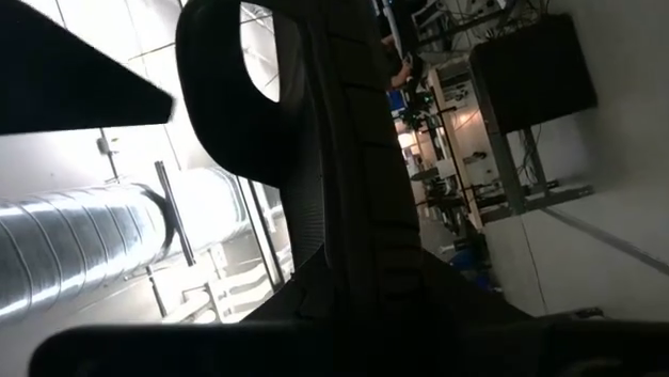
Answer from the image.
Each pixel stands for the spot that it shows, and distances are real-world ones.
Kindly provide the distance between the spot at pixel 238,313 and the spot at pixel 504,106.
~270.0 cm
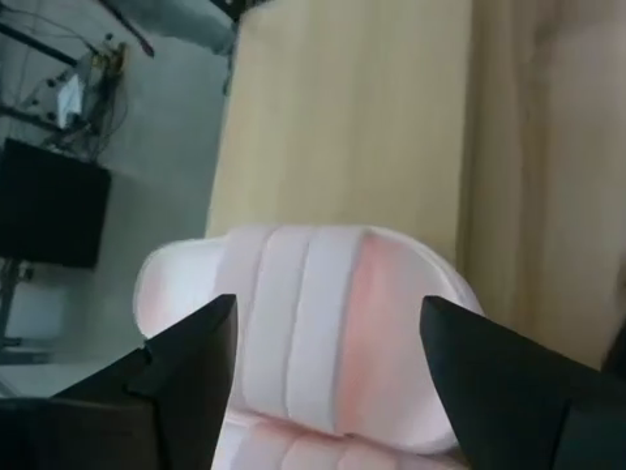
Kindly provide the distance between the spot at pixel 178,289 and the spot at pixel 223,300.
~19.7 cm
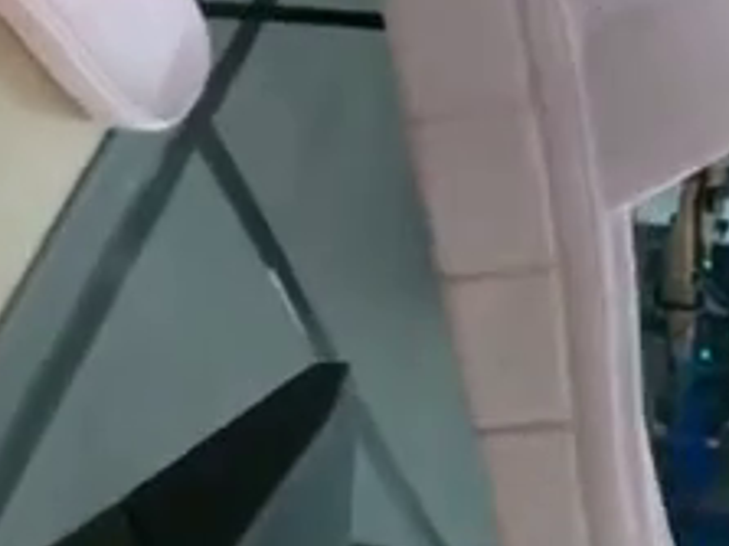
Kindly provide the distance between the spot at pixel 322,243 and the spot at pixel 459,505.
~167.3 cm
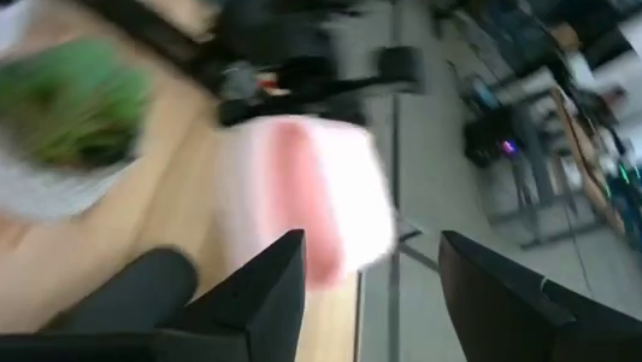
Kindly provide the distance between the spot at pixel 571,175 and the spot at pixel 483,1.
~247.0 cm
